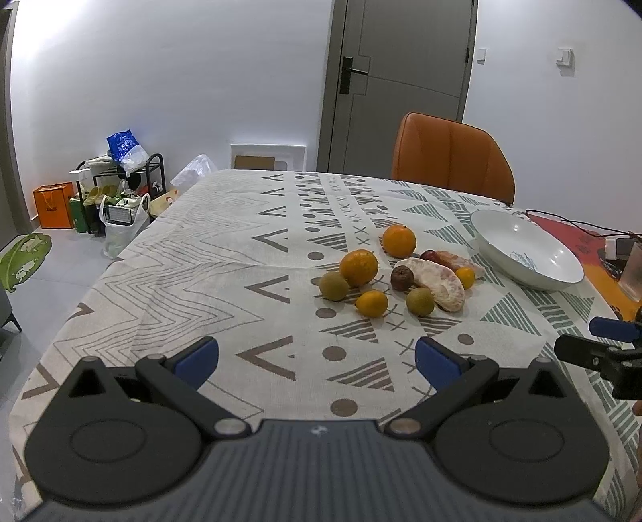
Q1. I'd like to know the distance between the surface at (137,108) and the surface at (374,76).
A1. Best guess: 4.9 feet.

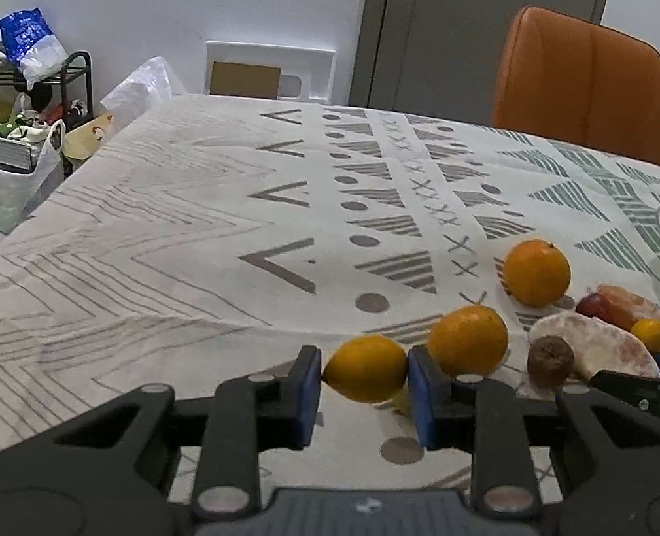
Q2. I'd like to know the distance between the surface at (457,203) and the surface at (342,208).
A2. Best guess: 0.3 feet.

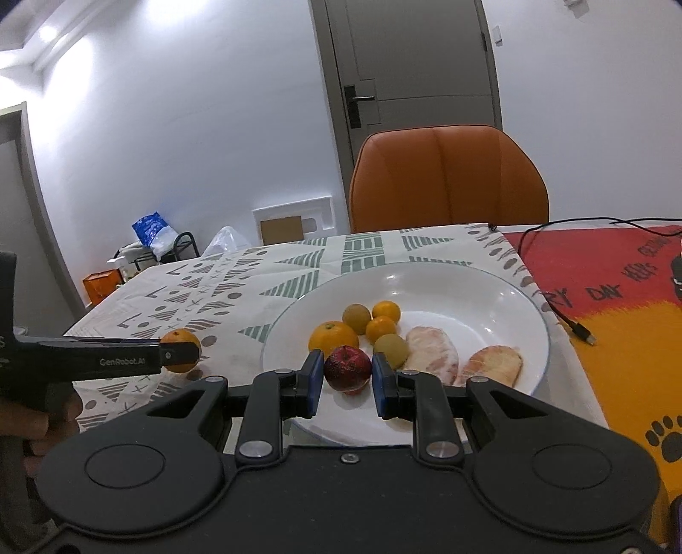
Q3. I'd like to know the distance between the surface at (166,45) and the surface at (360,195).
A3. Best guess: 5.9 feet.

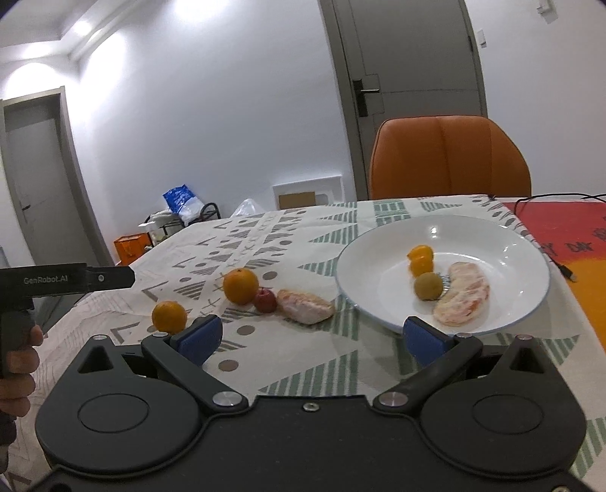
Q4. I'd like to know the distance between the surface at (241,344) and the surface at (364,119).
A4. Best guess: 5.2 feet.

